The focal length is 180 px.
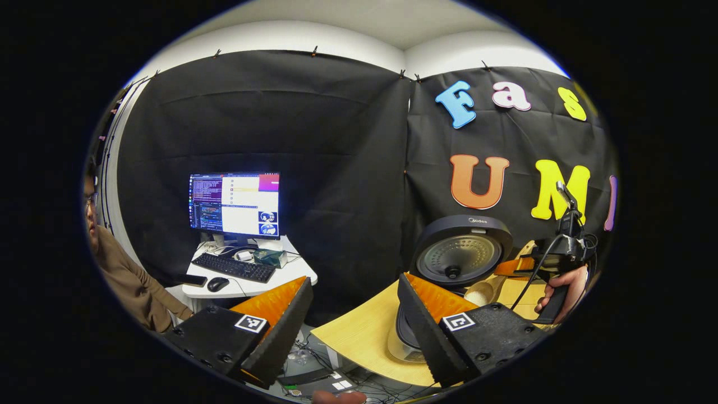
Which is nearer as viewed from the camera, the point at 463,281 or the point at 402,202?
the point at 463,281

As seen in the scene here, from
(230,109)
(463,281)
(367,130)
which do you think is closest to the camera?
(463,281)

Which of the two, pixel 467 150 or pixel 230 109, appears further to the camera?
pixel 467 150

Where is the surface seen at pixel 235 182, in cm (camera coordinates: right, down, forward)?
(-43.8, -8.4, 53.0)

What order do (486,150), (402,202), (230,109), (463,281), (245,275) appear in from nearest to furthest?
(463,281)
(245,275)
(230,109)
(486,150)
(402,202)

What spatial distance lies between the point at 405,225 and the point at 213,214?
40.42 inches

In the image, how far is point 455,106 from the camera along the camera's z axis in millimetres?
776

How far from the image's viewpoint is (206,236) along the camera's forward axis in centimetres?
59.0

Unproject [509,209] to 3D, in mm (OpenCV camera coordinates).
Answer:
(674, 32, 575)

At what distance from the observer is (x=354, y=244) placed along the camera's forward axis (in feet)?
3.280

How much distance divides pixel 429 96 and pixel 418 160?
1.768 feet

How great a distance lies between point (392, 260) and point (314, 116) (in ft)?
3.486

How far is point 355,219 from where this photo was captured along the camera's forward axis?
38.66 inches

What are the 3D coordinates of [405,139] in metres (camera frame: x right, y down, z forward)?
(0.311, -0.463, 1.040)

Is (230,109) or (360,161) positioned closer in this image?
(230,109)

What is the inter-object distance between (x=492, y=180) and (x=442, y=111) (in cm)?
57.0

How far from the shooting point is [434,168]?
0.925 metres

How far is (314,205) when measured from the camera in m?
0.916

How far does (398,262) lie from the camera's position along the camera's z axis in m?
1.113

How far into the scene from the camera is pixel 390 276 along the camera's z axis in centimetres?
110.8

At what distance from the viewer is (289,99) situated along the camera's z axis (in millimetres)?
669

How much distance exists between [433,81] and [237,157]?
1299 mm

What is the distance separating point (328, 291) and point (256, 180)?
863mm
